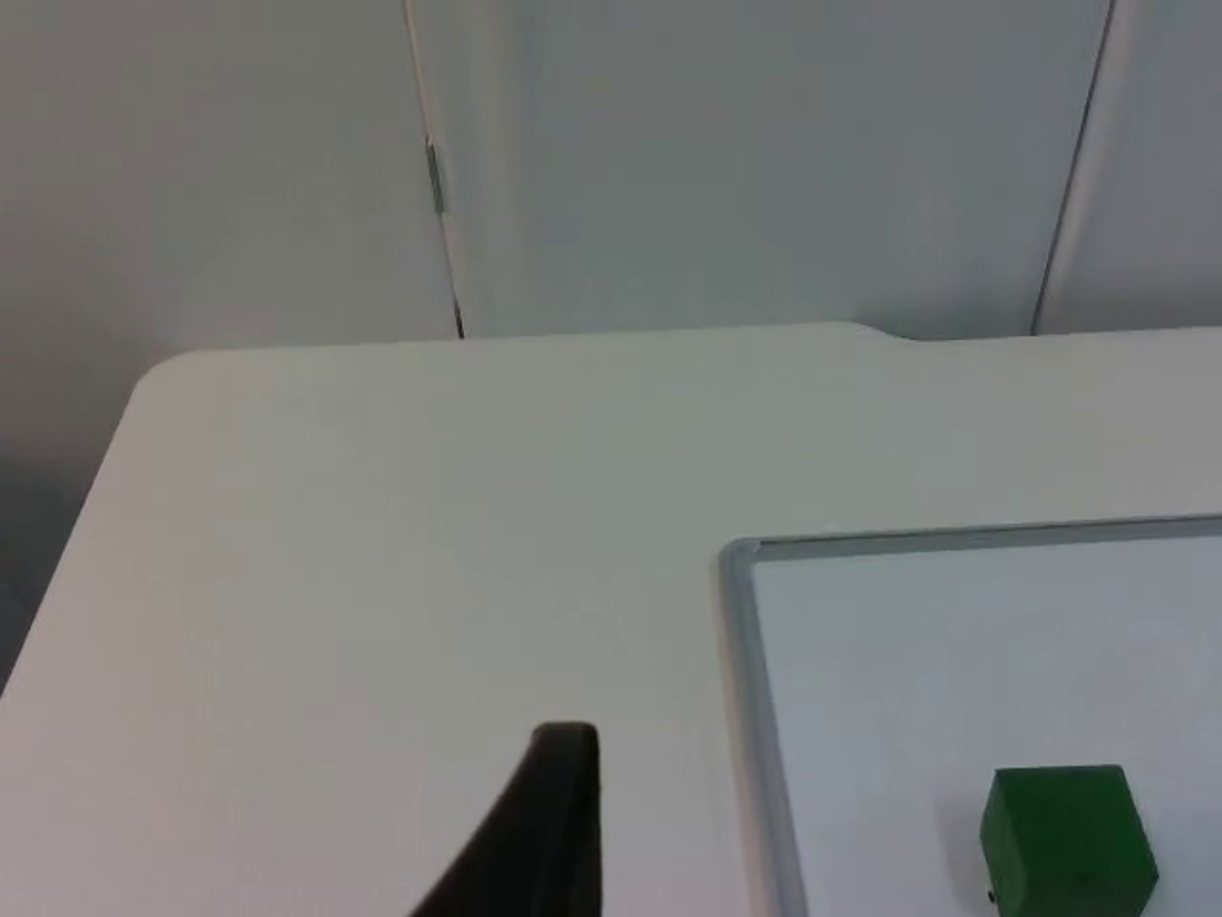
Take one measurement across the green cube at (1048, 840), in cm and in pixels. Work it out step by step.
True size: about 6.5 cm
Edge pixels: (982, 840), (1148, 840)
Size in pixels = 1148 - 982 = 166 px
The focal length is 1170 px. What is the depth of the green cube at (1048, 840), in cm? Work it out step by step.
Depth = focal length * true size / size in pixels = 1170 * 6.5 / 166 = 45.8 cm
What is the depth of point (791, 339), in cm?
77.9
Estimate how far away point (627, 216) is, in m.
0.74
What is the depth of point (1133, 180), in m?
0.73
